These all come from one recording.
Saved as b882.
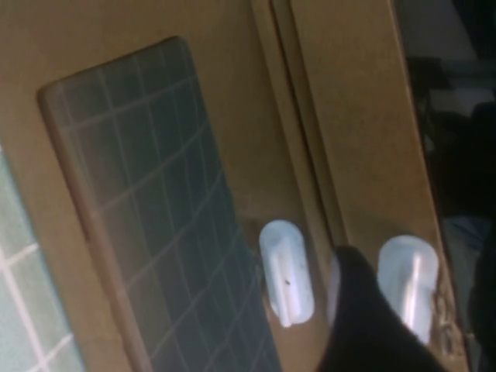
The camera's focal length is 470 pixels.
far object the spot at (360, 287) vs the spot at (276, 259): spot at (276, 259)
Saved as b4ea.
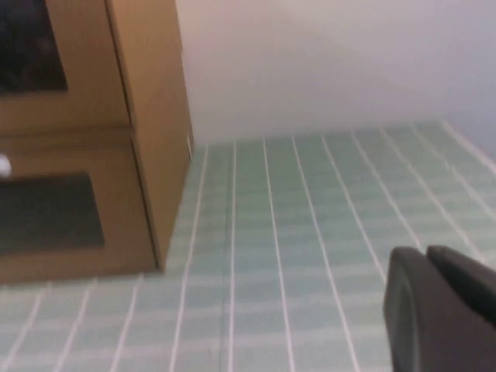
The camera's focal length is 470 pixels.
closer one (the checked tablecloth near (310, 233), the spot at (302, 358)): spot at (302, 358)
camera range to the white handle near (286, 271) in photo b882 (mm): 158
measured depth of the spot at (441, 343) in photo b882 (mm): 138
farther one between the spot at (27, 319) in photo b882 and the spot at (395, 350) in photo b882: spot at (27, 319) in photo b882
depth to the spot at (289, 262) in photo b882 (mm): 157
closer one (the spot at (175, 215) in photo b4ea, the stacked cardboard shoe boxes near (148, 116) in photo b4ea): stacked cardboard shoe boxes near (148, 116) in photo b4ea
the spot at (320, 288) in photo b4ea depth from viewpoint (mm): 435
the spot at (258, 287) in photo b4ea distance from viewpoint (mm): 446
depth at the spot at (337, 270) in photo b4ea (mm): 456
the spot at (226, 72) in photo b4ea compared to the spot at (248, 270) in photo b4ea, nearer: spot at (248, 270) in photo b4ea
